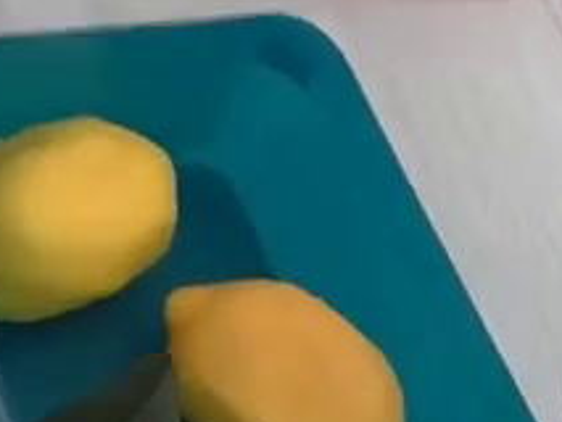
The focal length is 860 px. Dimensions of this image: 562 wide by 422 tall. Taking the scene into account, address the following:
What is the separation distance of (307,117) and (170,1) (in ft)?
0.325

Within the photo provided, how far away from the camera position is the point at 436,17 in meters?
0.400

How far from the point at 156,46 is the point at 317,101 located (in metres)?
0.053

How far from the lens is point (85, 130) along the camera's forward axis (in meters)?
0.225

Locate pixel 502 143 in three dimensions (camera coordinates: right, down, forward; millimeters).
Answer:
(98, -30, 377)

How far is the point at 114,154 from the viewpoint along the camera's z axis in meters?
0.223

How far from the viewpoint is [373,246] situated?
0.830 feet

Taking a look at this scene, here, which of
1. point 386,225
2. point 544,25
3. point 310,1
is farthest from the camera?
point 544,25

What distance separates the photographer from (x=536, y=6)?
438 mm

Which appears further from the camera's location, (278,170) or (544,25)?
(544,25)

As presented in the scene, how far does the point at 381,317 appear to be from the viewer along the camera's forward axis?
0.835 feet

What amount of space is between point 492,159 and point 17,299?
22.2 cm

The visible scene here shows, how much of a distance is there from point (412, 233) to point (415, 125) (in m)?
0.127

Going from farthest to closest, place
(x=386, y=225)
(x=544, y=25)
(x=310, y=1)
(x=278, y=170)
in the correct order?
(x=544, y=25)
(x=310, y=1)
(x=278, y=170)
(x=386, y=225)

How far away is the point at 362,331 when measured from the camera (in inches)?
10.30

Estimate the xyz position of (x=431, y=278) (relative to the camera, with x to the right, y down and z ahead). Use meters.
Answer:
(0.042, 0.019, 0.237)

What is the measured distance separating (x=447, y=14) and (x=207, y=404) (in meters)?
0.256

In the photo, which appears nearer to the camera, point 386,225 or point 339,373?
point 339,373

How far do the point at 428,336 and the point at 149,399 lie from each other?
162 millimetres

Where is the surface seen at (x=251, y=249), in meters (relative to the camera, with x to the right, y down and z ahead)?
(-0.010, 0.013, 0.288)

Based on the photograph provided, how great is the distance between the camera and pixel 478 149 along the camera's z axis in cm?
36.8

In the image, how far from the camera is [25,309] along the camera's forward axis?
0.226 metres

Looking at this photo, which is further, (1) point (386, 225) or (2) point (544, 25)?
(2) point (544, 25)
